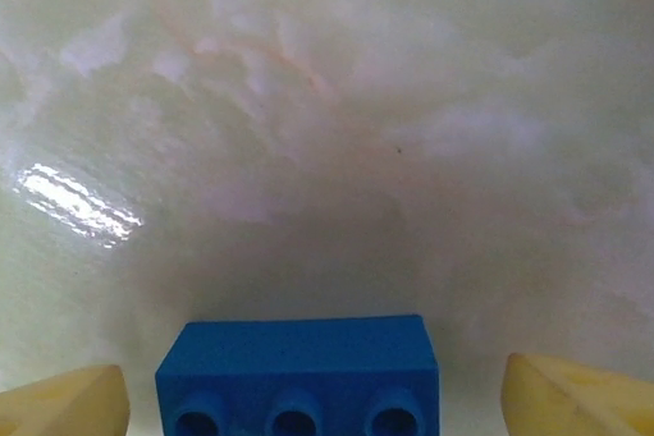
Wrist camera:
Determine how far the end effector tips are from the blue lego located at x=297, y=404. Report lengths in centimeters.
1.4 cm
